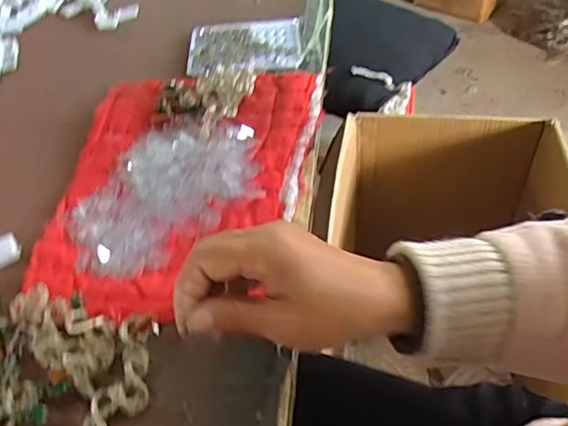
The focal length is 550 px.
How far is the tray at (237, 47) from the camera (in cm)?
64.7
